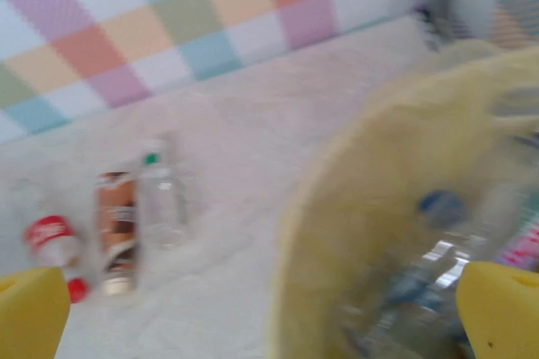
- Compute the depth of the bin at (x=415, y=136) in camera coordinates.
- ~0.225 m
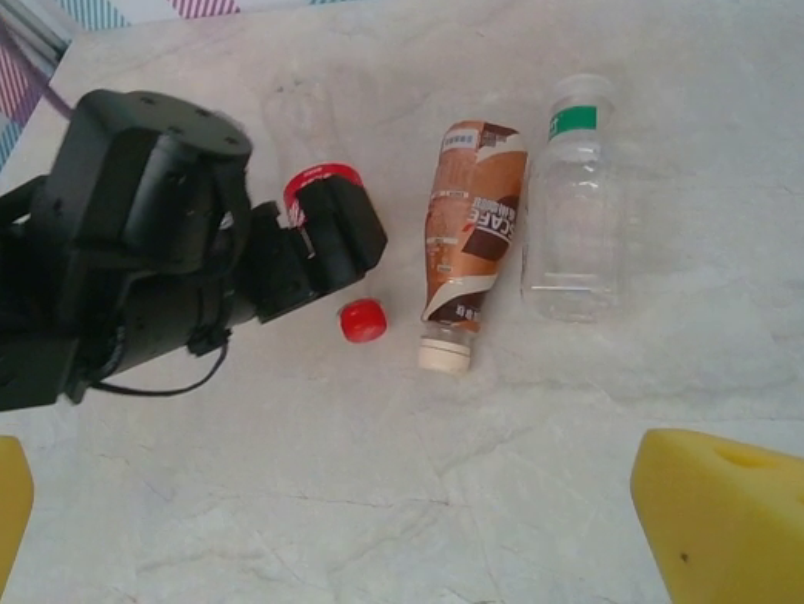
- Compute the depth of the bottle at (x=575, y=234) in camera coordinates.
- ~0.360 m
